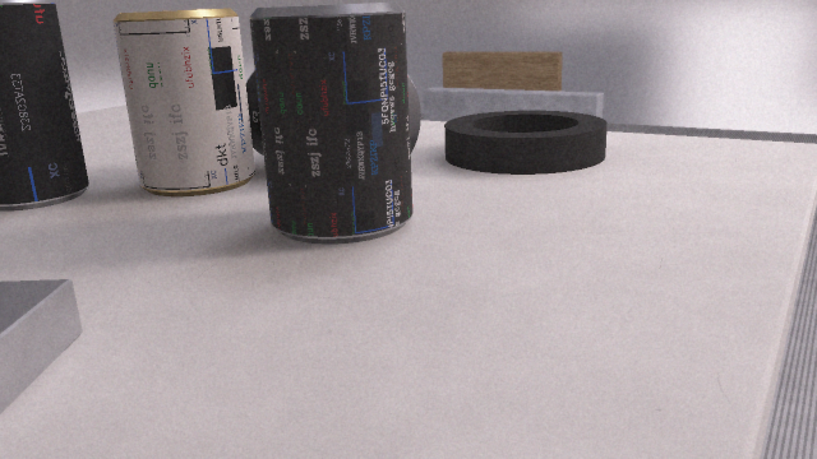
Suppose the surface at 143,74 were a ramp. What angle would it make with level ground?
90°
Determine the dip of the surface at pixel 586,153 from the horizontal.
90°
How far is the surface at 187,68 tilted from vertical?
0°
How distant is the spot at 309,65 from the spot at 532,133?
20cm
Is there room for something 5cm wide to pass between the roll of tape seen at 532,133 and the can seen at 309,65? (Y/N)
Y
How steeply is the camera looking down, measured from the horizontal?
18°
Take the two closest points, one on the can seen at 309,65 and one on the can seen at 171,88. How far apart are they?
7cm
